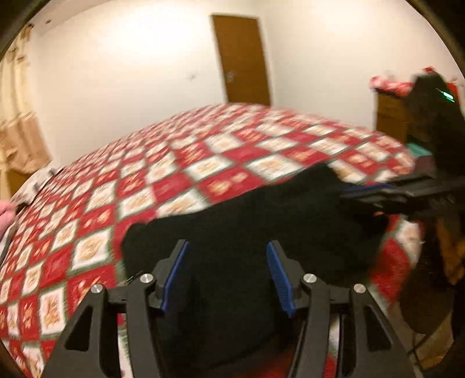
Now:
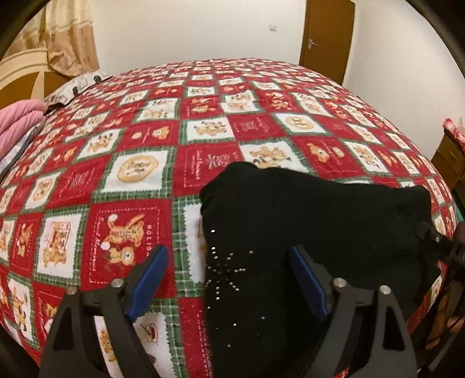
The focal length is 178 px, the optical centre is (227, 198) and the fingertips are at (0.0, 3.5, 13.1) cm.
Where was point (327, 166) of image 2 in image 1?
[225, 196]
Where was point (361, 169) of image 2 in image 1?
[262, 182]
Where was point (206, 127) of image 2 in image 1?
[135, 201]
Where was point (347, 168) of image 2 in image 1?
[245, 189]
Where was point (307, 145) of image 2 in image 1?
[209, 186]
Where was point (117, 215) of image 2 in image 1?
[84, 282]
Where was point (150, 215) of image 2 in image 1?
[103, 276]
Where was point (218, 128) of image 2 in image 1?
[143, 199]
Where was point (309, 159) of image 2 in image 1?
[210, 196]
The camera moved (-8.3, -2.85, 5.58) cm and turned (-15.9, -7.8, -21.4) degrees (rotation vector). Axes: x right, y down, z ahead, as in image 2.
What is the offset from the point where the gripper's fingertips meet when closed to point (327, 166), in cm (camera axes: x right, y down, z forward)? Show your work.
Same point in image 1: (225, 196)
Lens distortion: too large to triangulate
Depth by eye ≈ 20.8 cm
Right of the camera ≈ 13.4 cm
Down from the camera ≈ -4.2 cm
Offset = (right, down, depth) - fingertips = (13.4, -4.2, 20.8) - (0.0, 3.5, 13.1) = (13.4, -7.7, 7.7) cm
If I closed now, would that point be between the fingertips? no
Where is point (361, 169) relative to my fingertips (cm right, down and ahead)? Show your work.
Same point in image 1: (262, 182)
Lens distortion: too large to triangulate
Depth by eye ≈ 20.9 cm
Right of the camera ≈ 20.3 cm
Down from the camera ≈ -4.3 cm
Offset = (right, down, depth) - fingertips = (20.3, -4.3, 20.9) - (0.0, 3.5, 13.1) = (20.3, -7.8, 7.8) cm
If I closed now, would that point be between the fingertips? no
